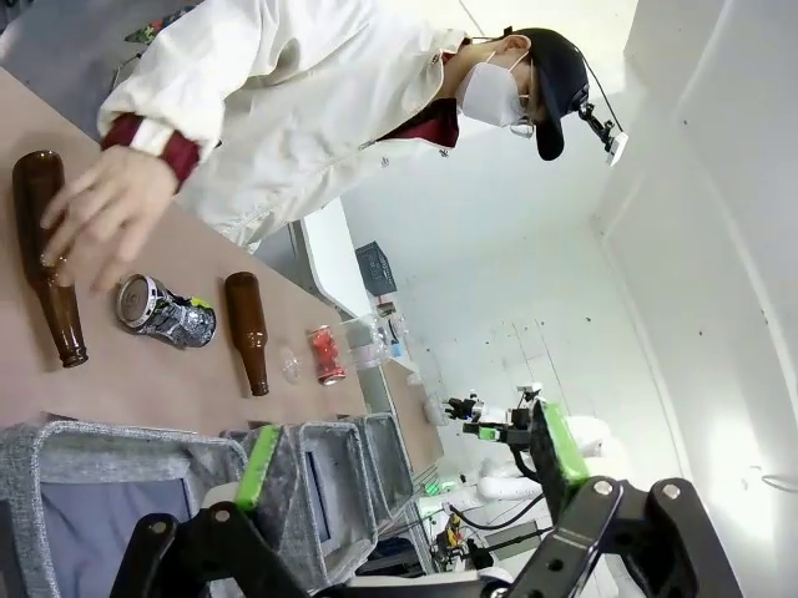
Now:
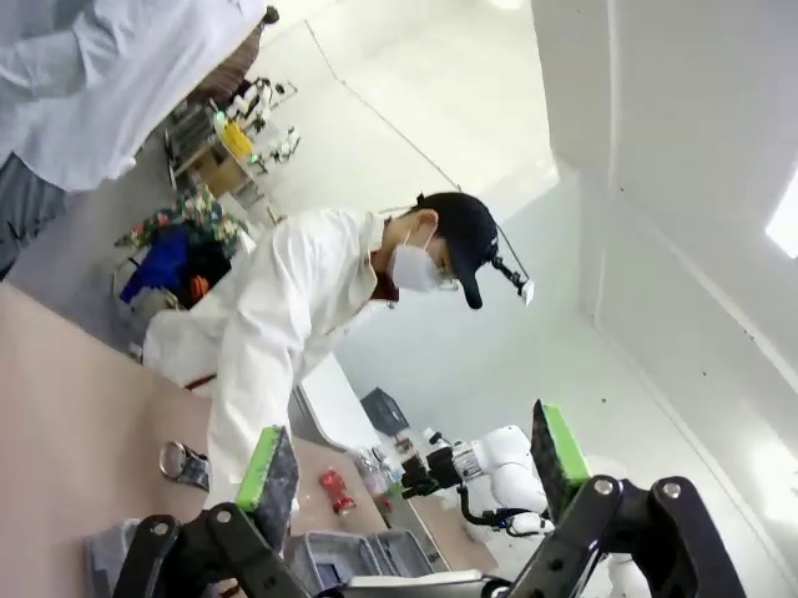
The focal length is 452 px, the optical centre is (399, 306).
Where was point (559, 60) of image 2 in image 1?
out of view
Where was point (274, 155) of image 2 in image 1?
out of view
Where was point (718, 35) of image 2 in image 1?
out of view
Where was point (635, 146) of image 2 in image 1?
[719, 86]
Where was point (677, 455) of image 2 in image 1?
[641, 397]
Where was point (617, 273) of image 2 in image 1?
[647, 201]
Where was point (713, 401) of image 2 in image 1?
[698, 363]
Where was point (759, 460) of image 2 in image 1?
[722, 439]
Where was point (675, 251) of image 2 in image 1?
[719, 203]
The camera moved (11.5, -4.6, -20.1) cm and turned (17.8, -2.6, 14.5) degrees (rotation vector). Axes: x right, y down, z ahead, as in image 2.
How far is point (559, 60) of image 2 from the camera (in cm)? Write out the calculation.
Same point in image 1: out of view, so can't triangulate
Estimated depth ≈ 188.8 cm
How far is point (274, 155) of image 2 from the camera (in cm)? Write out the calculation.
Same point in image 1: out of view, so can't triangulate
Estimated depth ≈ 410.8 cm
